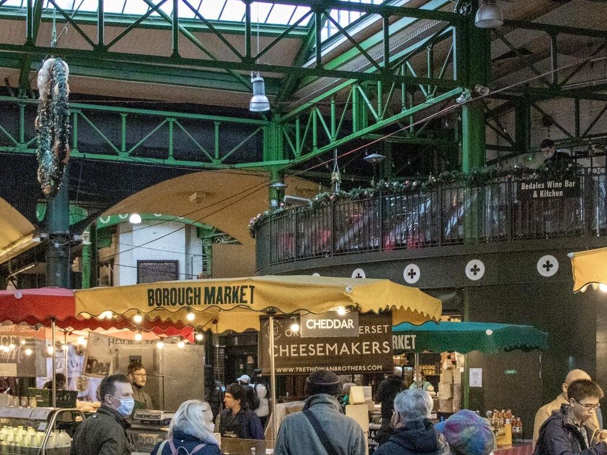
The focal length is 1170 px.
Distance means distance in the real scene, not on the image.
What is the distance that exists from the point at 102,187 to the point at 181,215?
5158mm

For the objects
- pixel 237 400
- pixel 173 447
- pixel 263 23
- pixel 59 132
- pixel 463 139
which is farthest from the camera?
pixel 263 23

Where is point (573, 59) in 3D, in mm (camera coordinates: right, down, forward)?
(5320, -3327, 22904)

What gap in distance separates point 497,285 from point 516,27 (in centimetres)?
445

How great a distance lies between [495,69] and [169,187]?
10.00 m

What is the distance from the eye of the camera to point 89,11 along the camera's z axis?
25.1 metres

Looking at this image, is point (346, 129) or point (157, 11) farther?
point (346, 129)

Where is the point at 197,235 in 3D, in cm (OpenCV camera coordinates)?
(-357, 29, 3961)

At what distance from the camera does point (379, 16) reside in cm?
2249

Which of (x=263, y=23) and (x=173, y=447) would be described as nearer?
(x=173, y=447)

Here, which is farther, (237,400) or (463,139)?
(463,139)

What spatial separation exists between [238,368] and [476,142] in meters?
12.0

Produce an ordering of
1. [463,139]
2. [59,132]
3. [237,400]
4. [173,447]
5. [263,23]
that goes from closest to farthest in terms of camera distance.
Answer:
1. [173,447]
2. [237,400]
3. [59,132]
4. [463,139]
5. [263,23]

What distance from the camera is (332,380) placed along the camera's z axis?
24.0 feet

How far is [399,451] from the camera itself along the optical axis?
6128 millimetres

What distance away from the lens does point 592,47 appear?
2182 centimetres

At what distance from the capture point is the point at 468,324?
1571 cm

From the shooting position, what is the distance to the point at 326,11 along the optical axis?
18.5m

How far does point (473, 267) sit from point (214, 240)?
2120 cm

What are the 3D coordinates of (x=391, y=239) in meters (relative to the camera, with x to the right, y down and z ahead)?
(1.51, 0.20, 19.83)

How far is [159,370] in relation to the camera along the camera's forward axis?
26980 millimetres

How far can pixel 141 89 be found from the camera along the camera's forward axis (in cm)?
2754

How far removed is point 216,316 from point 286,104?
15.9 m
